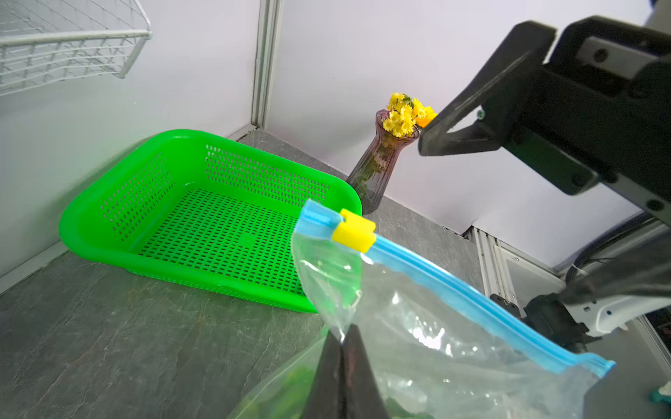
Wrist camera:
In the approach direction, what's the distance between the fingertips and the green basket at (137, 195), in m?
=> around 0.262 meters
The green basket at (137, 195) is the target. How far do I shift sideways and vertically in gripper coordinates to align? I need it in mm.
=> left 303 millimeters; down 59 millimeters
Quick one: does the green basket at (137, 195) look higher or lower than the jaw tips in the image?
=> higher
